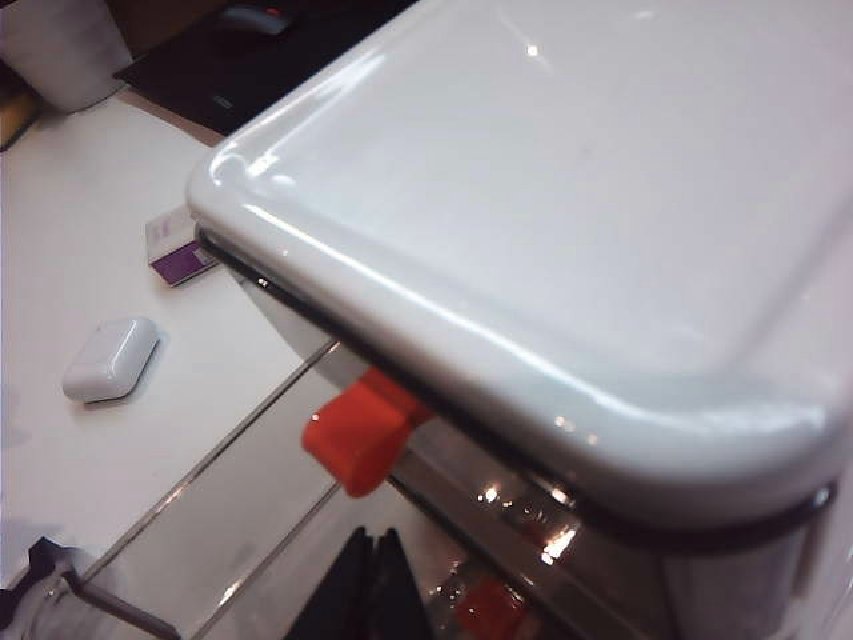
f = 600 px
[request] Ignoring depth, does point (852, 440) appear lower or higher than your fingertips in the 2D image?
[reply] In the 2D image, point (852, 440) appears higher than the fingertips.
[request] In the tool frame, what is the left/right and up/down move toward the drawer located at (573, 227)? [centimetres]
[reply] To line the gripper up with the drawer located at (573, 227) in its own frame, it should move 2.7 cm to the right and 4.9 cm up.
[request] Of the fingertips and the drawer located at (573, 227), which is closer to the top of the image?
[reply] The drawer located at (573, 227) is nearer the top of the image than the fingertips.
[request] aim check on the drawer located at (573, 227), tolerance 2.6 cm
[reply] No.
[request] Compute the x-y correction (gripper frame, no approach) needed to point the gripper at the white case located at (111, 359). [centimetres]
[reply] Shift 17.7 cm to the left and 11.7 cm down.
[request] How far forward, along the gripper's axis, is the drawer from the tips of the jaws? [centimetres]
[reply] Estimated 1.5 cm.
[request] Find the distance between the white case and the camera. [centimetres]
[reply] That's 34.2 cm.
